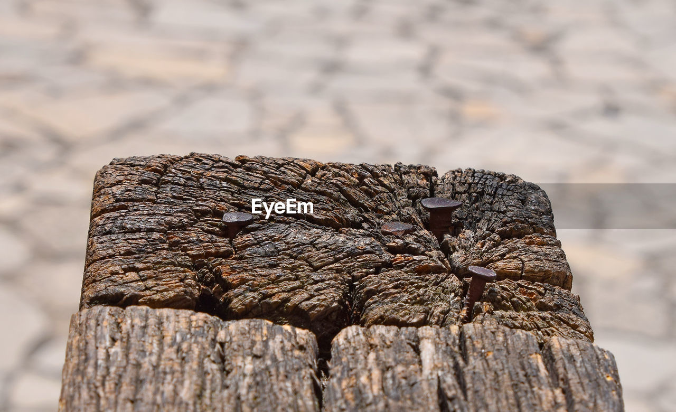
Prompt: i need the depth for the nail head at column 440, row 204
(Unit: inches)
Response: 9.5 inches

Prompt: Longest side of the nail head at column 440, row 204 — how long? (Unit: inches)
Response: 0.4 inches

